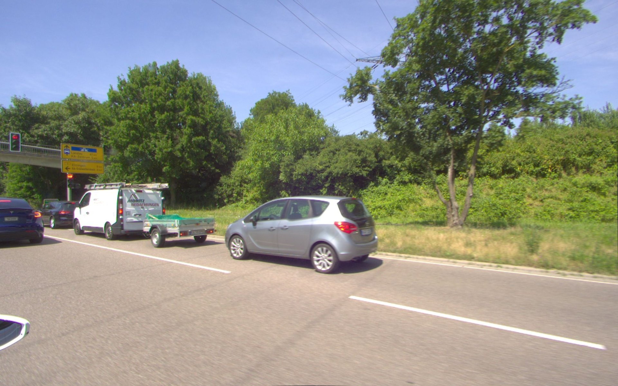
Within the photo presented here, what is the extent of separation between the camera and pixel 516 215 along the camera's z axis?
15.1 m

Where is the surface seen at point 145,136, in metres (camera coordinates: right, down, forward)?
(-15.91, -5.82, 30.67)

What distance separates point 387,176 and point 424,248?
13.9m

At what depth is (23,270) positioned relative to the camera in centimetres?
673

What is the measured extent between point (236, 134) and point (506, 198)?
29956 millimetres

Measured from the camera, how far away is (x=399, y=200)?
722 inches

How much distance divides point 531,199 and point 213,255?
52.6 ft

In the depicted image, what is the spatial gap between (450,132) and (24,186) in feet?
178

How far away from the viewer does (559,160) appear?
17.5 m

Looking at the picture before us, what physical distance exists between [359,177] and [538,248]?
1597cm

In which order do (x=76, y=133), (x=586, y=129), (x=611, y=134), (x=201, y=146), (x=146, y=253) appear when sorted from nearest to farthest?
(x=146, y=253) → (x=611, y=134) → (x=586, y=129) → (x=201, y=146) → (x=76, y=133)

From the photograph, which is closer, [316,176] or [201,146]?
[316,176]

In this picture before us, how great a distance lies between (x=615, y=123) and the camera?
62.9 feet

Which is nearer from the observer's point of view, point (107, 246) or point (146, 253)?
point (146, 253)

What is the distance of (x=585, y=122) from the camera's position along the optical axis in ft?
65.9

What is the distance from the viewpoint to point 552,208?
14.6 meters

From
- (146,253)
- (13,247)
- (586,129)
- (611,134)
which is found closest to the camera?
(146,253)

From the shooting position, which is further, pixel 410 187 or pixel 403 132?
pixel 410 187

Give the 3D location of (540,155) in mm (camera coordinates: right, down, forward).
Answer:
(13072, -2341, 17836)

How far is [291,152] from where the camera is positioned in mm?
22669

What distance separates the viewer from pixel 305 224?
6861 millimetres

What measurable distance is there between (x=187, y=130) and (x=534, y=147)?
85.0 feet

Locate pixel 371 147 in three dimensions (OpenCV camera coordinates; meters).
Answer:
(4.19, -3.37, 21.32)
